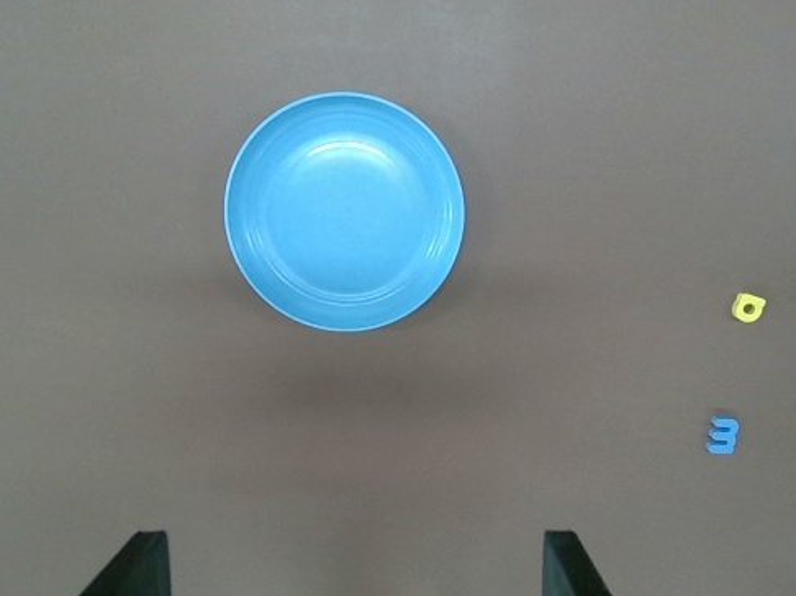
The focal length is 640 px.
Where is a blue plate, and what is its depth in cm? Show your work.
Position in the image: (344, 190)
Endpoints: (225, 211), (464, 211)
Span in pixels = 464 - 225 = 239 px
Physical span: about 19.7 cm
Depth = focal length * physical span / span in pixels = 640 * 19.7 / 239 = 52.8 cm
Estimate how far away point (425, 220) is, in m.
0.543
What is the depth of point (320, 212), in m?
0.541
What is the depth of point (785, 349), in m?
0.591
